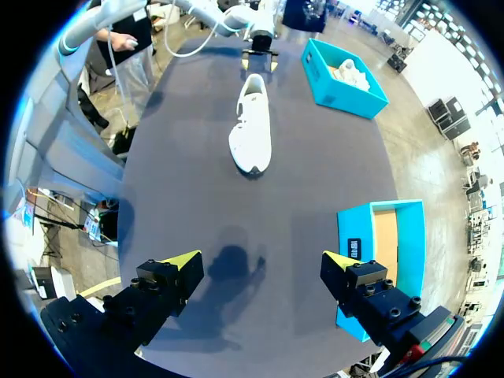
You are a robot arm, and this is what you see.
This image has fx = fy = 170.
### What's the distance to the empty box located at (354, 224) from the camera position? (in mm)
about 367 mm

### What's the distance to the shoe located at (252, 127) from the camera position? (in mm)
about 376 mm

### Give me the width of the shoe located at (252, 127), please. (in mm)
about 90 mm

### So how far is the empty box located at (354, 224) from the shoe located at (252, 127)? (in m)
about 0.350 m

